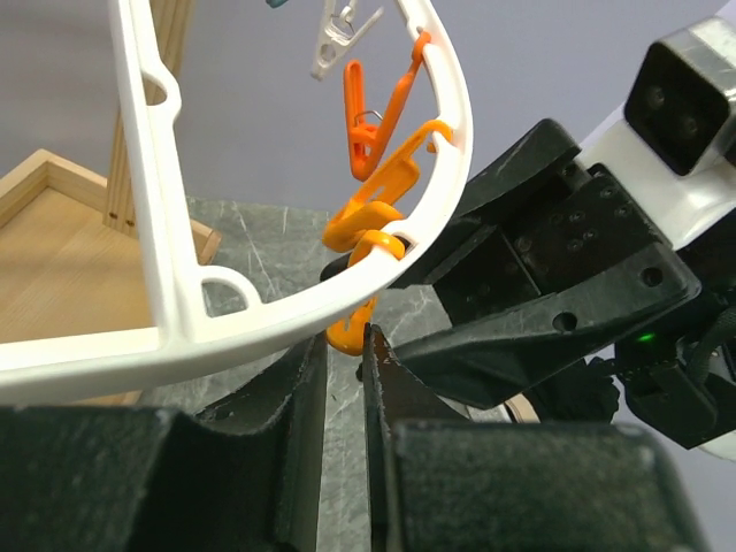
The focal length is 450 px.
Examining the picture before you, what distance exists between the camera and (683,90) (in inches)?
6.27

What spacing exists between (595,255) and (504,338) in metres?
0.057

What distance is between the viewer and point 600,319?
0.537 feet

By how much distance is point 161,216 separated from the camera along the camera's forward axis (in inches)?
4.18

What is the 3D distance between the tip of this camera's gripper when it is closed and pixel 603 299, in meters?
0.095

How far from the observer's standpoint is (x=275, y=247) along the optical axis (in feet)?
2.325

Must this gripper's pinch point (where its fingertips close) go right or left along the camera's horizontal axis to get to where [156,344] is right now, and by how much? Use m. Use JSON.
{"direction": "left", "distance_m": 0.036}

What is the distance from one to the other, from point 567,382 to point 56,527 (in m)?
0.792

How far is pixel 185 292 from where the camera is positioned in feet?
0.322

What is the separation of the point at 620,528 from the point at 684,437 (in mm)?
295

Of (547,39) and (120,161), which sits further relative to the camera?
(547,39)

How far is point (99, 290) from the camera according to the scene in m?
0.523

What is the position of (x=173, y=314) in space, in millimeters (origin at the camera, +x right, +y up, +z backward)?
(-41, -8, -95)

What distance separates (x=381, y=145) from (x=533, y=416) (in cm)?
63.9

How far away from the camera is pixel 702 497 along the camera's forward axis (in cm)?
71.2

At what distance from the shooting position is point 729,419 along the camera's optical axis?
254 mm

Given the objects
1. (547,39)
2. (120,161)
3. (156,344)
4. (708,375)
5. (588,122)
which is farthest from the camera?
(588,122)

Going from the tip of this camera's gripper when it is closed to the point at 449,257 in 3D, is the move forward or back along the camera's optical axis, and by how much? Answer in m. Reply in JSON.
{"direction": "forward", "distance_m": 0.068}

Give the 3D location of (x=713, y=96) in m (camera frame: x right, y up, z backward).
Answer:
(0.117, 0.062, -0.150)

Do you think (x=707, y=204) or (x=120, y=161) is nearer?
(x=707, y=204)

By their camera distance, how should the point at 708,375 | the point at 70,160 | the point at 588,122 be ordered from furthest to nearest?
the point at 588,122 > the point at 70,160 > the point at 708,375

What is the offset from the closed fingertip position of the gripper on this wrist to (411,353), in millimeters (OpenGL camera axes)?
(22, -10, -18)

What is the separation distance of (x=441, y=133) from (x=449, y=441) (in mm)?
159

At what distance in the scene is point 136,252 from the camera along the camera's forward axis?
574mm

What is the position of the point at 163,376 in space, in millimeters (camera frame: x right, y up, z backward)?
(-43, -21, -95)
